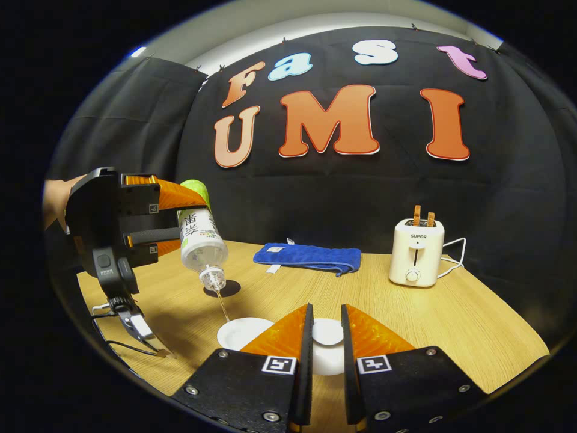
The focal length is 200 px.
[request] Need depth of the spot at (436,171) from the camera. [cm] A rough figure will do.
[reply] around 42cm
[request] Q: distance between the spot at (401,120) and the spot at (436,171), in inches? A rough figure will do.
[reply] around 8in
